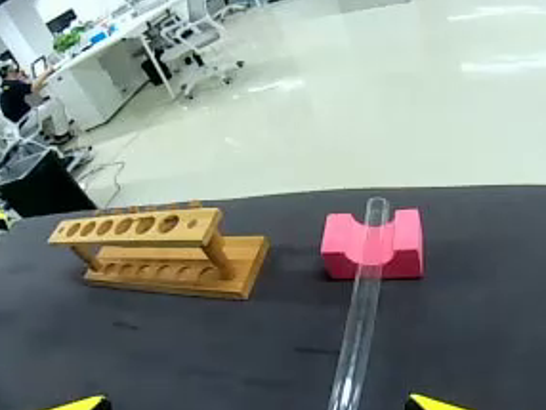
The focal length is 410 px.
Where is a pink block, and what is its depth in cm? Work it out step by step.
Position in the image: (401, 256)
Opposite edges: (321, 246), (422, 243)
Span in pixels = √((422 - 321)² + (246 - 243)²) = 101 px
True span ≈ 8.1 cm
Distance = focal length · true span / span in pixels = 410 · 8.1 / 101 = 32.9 cm
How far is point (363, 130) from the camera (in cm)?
187.6
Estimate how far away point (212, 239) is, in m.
0.34
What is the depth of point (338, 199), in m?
0.41
